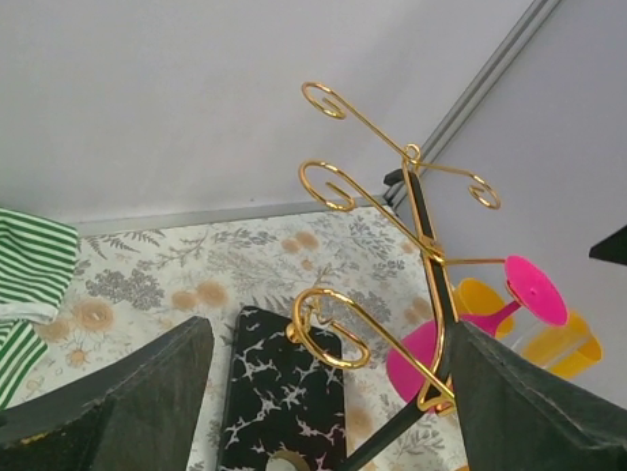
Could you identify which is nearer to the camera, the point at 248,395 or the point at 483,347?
the point at 483,347

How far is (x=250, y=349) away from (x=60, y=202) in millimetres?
274

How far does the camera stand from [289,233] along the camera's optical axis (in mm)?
821

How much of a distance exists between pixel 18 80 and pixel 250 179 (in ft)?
1.172

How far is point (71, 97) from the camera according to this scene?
1.706 feet

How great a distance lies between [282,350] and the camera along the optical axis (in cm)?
62.3

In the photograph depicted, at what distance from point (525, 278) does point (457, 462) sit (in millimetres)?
322

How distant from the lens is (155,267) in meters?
0.648

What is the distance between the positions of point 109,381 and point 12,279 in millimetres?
509

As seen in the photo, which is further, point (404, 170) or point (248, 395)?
point (248, 395)

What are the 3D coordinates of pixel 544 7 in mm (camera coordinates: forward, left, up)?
(837, -368, 362)

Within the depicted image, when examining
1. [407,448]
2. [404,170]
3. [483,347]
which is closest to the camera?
[483,347]

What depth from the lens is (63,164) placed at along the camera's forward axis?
1.888 feet

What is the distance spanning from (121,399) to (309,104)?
2.210ft

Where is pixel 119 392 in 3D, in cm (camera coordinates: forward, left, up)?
(9.0, 3.3, -2.7)

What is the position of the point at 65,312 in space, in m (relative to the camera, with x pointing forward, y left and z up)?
(0.547, 0.253, -0.079)

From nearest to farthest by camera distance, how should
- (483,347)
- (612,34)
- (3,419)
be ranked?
(3,419), (483,347), (612,34)

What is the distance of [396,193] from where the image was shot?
3.532ft

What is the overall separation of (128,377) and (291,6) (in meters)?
0.557

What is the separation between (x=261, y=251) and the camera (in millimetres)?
762

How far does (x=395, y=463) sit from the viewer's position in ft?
1.994

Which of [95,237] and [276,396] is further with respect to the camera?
[95,237]

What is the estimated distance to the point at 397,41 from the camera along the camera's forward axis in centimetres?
73.2
